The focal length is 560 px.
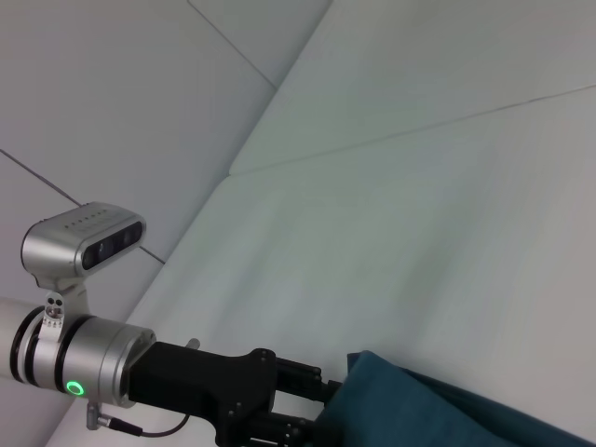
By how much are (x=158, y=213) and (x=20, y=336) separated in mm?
546

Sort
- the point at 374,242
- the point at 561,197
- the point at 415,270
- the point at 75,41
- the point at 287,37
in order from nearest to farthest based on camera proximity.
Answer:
the point at 561,197 < the point at 415,270 < the point at 374,242 < the point at 75,41 < the point at 287,37

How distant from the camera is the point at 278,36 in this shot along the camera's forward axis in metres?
1.06

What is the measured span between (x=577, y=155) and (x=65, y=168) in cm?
71.0

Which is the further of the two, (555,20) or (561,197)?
(555,20)

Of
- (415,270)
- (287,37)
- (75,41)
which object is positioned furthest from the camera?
(287,37)

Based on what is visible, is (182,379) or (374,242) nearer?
(182,379)

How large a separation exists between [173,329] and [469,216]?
44.2 cm

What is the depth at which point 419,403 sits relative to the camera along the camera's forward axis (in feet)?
1.18

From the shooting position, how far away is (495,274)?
392 millimetres

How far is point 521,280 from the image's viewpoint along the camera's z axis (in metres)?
0.37

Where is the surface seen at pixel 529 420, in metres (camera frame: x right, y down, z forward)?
(0.122, 0.105, 0.309)

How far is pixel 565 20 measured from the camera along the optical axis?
0.51 m

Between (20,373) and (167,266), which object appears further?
(167,266)

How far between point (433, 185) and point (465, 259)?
10.5cm

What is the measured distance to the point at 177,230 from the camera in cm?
94.9

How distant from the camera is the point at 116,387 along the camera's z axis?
0.38 meters

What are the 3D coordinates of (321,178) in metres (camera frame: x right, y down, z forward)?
(0.022, -0.059, 0.683)

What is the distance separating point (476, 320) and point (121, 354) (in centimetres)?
24.2

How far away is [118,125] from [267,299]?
0.45 m

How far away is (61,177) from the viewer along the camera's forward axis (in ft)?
2.78

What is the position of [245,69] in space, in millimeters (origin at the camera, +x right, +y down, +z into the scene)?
(-105, -284, 1022)

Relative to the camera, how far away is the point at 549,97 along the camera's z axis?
0.47 meters
